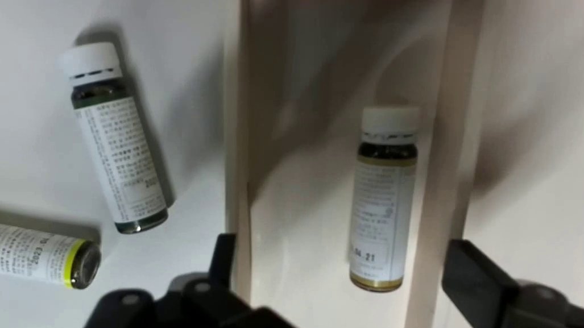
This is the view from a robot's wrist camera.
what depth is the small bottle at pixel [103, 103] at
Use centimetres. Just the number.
16.4
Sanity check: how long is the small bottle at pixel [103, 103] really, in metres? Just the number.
0.077
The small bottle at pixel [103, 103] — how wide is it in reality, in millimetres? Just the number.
23
